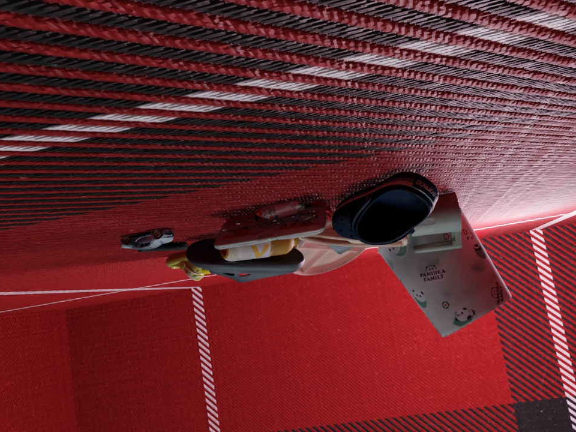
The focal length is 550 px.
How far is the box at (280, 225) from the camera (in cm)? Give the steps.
Edge pixels: (220, 231), (332, 213)
Physical size ≈ 20.7 cm
Size in the image = √((332 − 220)² + (231 − 213)²) = 113 px
Distance = focal length × physical size ÷ size in the image = 550 × 20.7 ÷ 113 = 100.8 cm
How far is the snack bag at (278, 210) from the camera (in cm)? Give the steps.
Edge pixels: (256, 216), (307, 205)
Physical size ≈ 9.0 cm
Size in the image = √((307 − 256)² + (216 − 205)²) = 52 px
Distance = focal length × physical size ÷ size in the image = 550 × 9.0 ÷ 52 = 95.2 cm
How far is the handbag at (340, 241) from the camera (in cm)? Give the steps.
Edge pixels: (297, 238), (407, 242)
Physical size ≈ 22.7 cm
Size in the image = √((407 − 297)² + (242 − 238)²) = 110 px
Distance = focal length × physical size ÷ size in the image = 550 × 22.7 ÷ 110 = 113.5 cm
